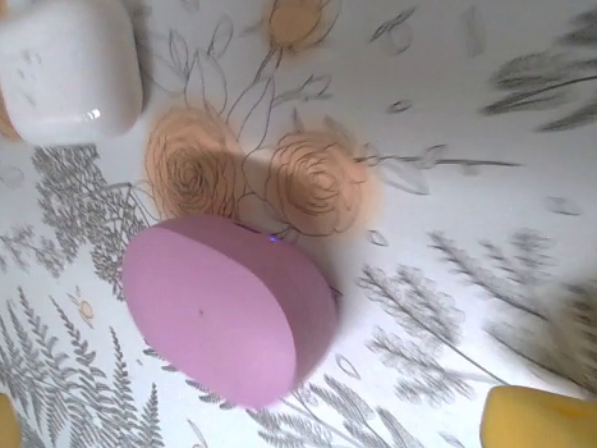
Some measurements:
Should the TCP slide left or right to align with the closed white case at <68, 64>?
Left.
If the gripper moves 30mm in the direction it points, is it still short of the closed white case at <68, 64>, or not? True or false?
True.
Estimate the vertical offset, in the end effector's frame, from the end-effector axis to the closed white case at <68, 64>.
2.1in up.
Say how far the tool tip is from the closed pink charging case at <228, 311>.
1.1in.
